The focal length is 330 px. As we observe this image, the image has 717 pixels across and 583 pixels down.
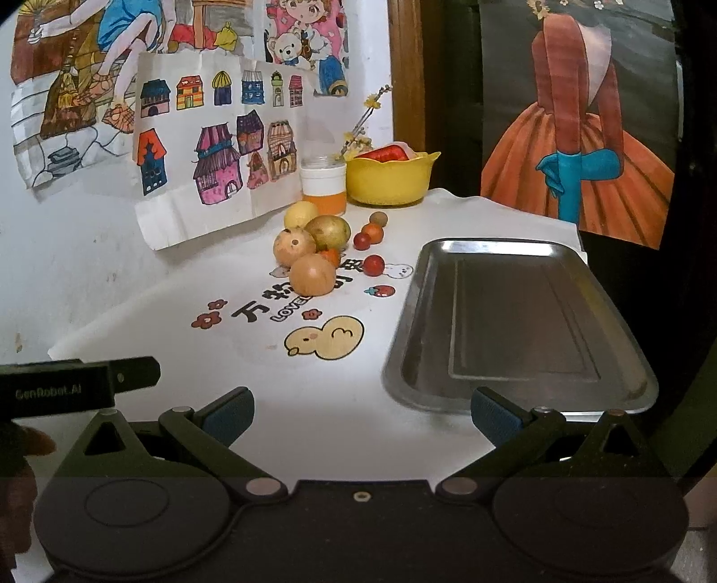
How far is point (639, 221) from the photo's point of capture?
2.277 ft

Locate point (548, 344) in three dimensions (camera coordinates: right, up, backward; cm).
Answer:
(15.7, -2.9, -25.1)

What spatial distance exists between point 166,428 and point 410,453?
14.5cm

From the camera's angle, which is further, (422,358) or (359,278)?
(359,278)

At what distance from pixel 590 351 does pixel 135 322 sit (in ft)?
1.463

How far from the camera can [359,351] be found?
265 millimetres

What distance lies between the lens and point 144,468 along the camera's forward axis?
5.3 cm

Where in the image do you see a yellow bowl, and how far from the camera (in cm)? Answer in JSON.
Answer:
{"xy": [388, 179], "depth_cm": 57.4}

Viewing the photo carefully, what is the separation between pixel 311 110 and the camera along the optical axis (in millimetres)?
552

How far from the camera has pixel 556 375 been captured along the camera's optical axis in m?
0.219

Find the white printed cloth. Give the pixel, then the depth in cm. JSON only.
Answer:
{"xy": [313, 395], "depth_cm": 22.5}

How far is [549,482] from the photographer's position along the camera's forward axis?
51 millimetres

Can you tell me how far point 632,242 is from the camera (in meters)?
0.735

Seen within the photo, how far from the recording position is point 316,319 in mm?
308

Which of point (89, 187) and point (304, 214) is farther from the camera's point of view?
point (304, 214)

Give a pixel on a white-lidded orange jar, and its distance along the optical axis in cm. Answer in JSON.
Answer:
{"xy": [323, 185], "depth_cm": 54.7}

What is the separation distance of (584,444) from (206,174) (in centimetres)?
48.0

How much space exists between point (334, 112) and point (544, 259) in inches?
20.02

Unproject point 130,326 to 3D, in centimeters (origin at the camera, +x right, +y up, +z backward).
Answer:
(-24.8, -1.8, -29.8)

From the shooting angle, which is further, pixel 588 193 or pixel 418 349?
pixel 588 193
